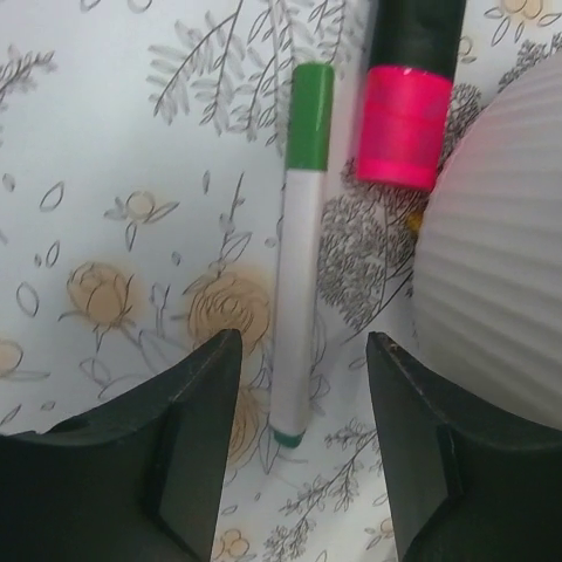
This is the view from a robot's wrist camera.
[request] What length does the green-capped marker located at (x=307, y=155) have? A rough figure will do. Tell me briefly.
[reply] Looks like 12 cm.
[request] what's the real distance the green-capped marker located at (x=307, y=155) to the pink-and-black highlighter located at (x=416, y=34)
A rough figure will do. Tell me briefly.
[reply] About 5 cm apart.
